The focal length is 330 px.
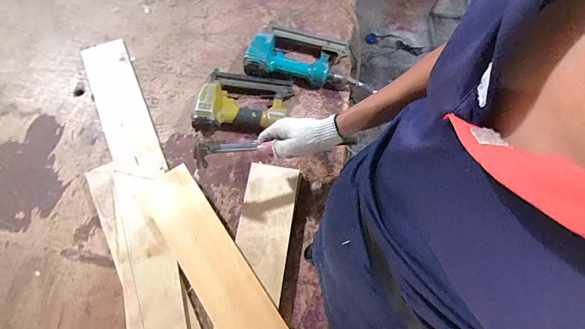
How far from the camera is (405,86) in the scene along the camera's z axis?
0.496 meters

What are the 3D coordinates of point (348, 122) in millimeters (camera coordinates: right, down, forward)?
(88, -66, 516)

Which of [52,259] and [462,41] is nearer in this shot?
[462,41]

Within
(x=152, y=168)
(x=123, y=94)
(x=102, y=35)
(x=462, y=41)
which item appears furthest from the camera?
(x=102, y=35)

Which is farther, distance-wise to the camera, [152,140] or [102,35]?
[102,35]

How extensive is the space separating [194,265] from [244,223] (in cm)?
11.3

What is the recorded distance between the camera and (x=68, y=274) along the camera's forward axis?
1.862 ft

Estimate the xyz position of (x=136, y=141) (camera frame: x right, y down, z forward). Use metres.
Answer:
(-0.327, -0.049, 0.667)

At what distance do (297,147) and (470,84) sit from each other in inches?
12.91

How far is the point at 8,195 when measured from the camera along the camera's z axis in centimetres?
62.3

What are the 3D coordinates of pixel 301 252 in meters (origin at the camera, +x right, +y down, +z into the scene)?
(0.017, 0.166, 0.610)

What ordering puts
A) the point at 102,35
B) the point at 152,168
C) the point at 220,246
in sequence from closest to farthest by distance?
the point at 220,246, the point at 152,168, the point at 102,35

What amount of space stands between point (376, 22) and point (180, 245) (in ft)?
4.834

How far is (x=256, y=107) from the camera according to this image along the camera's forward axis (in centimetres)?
72.3

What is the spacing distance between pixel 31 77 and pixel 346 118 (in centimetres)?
73.8

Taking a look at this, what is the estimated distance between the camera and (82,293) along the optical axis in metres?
0.557

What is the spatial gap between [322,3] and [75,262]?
31.10 inches

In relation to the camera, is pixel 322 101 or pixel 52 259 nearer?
pixel 52 259

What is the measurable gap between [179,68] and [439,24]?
1451 millimetres

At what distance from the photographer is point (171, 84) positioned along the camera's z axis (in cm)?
73.6

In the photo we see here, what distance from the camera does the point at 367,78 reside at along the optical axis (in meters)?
1.558

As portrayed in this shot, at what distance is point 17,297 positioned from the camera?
1.782 ft

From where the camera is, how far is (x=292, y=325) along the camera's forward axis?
0.559m
